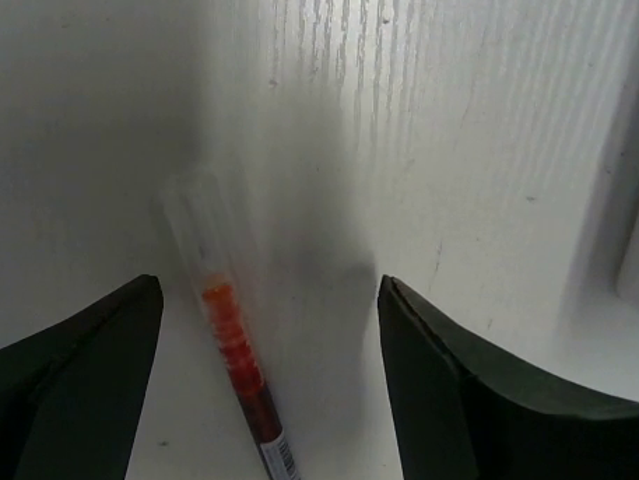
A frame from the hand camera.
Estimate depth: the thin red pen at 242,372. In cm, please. 15.9 cm
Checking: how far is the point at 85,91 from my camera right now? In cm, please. 12.7 cm
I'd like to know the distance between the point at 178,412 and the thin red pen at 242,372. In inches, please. 1.1 in
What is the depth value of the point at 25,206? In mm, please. 135 mm
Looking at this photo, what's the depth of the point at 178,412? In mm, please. 167 mm
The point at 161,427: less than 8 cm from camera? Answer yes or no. no
